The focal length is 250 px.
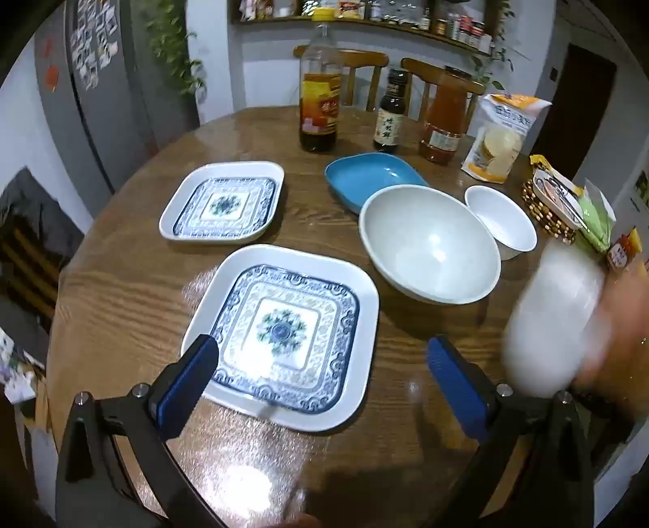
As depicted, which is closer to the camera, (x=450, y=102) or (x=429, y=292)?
(x=429, y=292)

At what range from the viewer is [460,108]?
310 mm

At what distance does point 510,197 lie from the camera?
0.371 m

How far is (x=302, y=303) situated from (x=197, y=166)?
12.16 inches

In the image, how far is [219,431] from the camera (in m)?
0.150

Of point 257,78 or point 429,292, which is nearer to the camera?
point 429,292

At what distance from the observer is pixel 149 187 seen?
325mm

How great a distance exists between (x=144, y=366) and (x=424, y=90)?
1.379 m

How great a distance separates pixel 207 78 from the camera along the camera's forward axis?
0.918m

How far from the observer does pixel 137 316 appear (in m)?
0.198

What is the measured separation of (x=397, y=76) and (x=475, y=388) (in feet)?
1.334

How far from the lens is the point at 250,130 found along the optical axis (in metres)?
0.439

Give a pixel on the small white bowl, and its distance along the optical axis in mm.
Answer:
(501, 221), 290 mm

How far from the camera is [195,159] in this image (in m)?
0.370

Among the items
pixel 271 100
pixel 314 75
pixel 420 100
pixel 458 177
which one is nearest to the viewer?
pixel 314 75

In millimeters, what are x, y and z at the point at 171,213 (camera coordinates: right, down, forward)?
(-196, -67, 267)

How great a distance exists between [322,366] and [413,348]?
8.2 centimetres

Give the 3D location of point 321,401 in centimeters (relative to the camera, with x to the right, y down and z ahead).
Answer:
(-0.4, 10.4, 17.1)
